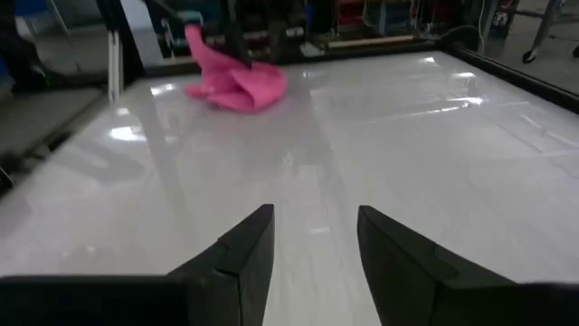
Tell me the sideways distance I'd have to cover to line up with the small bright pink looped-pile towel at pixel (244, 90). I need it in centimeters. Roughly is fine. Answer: 9 to the left
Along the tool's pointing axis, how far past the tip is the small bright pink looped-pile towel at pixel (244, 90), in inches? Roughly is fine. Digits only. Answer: 16
